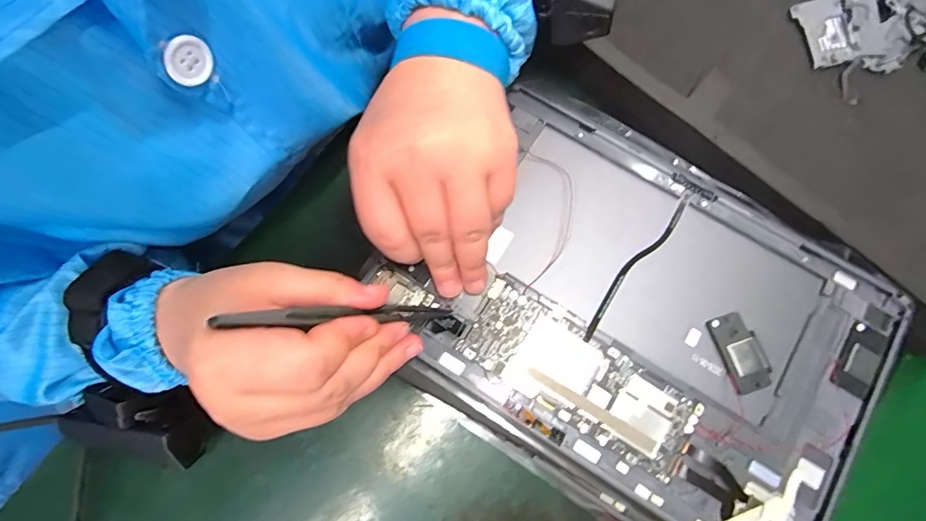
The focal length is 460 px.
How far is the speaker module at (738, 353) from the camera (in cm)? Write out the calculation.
Edge pixels: (723, 314), (758, 390)
True size ≈ 4.3 cm
Size in the image = √((758 − 723)² + (390 − 314)²) = 84 px
Depth = focal length × true size / size in the image = 460 × 4.3 / 84 = 23.5 cm
